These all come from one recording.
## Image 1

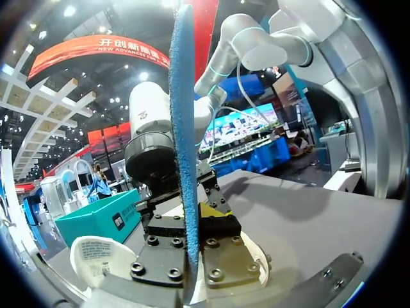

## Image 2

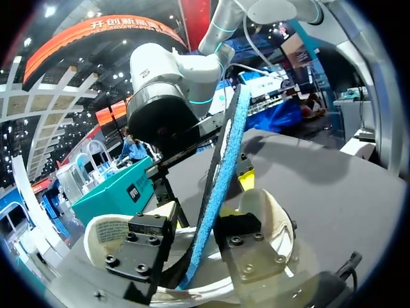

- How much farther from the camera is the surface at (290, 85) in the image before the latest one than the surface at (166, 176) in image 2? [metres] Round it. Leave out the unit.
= 2.9
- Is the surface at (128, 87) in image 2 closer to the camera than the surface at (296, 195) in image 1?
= No
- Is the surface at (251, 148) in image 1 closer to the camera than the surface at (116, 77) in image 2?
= Yes
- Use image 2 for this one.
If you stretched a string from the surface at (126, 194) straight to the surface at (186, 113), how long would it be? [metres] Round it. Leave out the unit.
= 0.4
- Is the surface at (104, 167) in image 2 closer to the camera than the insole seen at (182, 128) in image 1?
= No
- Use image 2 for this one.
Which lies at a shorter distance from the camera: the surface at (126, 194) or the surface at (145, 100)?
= surface at (145, 100)
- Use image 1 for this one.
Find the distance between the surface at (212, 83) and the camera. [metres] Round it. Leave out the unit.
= 0.5
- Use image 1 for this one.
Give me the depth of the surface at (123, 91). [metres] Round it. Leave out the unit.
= 4.7
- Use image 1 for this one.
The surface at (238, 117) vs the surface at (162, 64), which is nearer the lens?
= surface at (238, 117)
